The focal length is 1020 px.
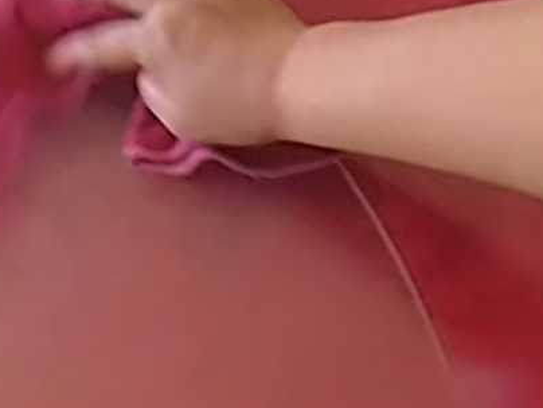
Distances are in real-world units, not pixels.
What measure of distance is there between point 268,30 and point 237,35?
17 mm

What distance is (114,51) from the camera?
54.5 centimetres

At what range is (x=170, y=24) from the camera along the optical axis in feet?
1.714

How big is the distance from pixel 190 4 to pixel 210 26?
0.66 inches

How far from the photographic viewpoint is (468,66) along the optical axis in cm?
41.0

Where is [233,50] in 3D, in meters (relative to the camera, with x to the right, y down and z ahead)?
(-0.020, -0.079, 0.520)

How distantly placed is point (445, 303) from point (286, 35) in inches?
6.77

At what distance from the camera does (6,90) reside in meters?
0.563

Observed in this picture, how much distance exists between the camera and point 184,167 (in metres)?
0.567

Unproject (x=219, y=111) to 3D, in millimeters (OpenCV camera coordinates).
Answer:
(-26, -48, 522)

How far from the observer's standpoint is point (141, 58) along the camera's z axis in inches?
21.17

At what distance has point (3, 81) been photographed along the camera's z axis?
1.839 feet

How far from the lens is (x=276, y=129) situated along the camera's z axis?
1.688ft

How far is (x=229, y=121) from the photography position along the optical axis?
522 mm

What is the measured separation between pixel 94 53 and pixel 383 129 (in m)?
0.183

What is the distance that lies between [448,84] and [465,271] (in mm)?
191

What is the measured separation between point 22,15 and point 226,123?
135mm

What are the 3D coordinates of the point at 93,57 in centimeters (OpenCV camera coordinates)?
(-9.7, -8.0, 55.3)
